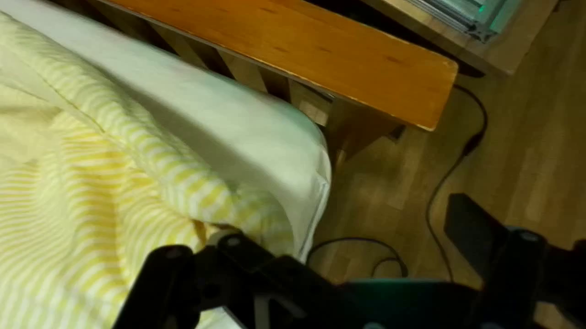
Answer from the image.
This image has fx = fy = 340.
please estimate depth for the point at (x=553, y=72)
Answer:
about 1277 millimeters
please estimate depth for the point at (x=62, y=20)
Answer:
about 421 millimeters
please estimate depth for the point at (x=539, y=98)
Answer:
about 1272 millimeters
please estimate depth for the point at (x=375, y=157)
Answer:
about 1277 millimeters
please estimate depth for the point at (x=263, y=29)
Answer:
about 302 millimeters
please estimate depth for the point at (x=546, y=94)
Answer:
about 1271 millimeters
